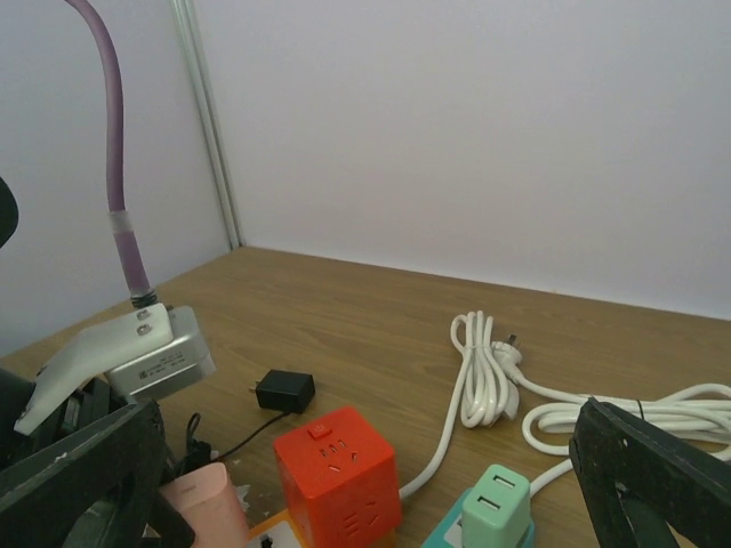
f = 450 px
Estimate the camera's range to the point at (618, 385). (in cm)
42.8 cm
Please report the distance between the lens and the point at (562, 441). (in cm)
37.1 cm
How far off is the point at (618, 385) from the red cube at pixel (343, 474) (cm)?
31.0 cm
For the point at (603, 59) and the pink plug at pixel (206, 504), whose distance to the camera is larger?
the point at (603, 59)
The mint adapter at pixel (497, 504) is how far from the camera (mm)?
244 mm
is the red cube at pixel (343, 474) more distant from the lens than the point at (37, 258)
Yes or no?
no
